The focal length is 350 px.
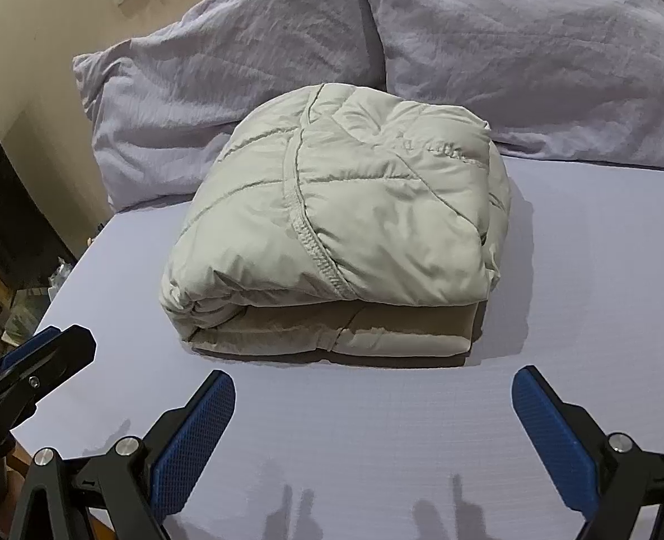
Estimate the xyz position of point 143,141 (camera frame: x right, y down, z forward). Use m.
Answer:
(-0.308, -0.203, 0.458)

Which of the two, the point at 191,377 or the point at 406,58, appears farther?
the point at 406,58

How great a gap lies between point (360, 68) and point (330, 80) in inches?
1.83

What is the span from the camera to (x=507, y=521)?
0.394ft

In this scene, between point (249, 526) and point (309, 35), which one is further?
point (309, 35)

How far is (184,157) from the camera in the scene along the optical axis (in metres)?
0.494

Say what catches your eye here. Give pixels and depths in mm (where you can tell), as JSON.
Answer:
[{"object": "cream quilted puffer jacket", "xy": [341, 229]}, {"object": "lilac bed sheet", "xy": [626, 275], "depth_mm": 198}]

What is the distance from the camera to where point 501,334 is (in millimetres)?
202

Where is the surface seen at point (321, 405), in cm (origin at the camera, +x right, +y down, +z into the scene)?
(-0.8, 8.5, 20.1)

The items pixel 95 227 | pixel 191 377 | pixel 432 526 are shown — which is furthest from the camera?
pixel 95 227

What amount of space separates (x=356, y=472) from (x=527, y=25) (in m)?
0.433

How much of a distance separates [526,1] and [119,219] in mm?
715

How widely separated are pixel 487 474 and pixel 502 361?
0.242 ft

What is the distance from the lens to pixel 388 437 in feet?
0.571

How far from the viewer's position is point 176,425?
79 millimetres

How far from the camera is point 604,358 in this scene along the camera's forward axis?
0.520ft

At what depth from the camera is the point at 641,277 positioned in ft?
0.626

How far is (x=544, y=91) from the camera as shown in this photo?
29.8cm
